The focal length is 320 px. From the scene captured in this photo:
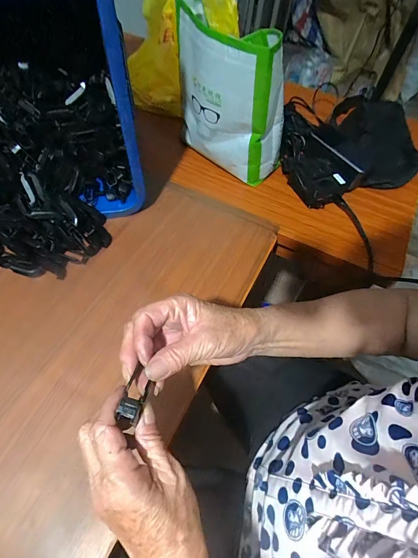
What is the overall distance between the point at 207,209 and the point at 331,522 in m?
0.451

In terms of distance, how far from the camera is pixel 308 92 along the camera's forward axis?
2.783 feet

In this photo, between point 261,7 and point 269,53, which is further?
point 261,7

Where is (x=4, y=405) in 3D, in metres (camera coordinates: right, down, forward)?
(-0.249, 0.153, 0.388)

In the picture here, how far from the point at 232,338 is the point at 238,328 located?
0.042 feet

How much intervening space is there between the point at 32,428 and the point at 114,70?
420 mm

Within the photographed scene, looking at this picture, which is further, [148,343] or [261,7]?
[261,7]

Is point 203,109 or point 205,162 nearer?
point 203,109

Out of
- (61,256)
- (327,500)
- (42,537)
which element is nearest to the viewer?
(327,500)

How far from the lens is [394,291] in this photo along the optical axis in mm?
381

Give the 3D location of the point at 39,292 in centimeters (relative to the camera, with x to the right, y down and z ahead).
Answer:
(-24.6, 1.9, 46.0)

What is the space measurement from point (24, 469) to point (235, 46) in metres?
0.561

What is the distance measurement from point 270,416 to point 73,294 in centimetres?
39.3

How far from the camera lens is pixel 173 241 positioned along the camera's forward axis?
0.522 meters

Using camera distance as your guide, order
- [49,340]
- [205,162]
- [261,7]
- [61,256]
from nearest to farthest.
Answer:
[49,340]
[61,256]
[205,162]
[261,7]

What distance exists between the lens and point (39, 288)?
0.463 m

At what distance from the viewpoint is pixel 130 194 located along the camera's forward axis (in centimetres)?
51.6

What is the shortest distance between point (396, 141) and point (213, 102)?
0.469m

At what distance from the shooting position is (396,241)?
0.565 metres

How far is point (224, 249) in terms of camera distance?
1.684 feet

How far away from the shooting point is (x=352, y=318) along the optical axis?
35.0 centimetres

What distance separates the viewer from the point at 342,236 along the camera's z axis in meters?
0.559

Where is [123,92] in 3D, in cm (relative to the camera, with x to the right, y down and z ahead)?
(-10.1, -22.1, 36.8)
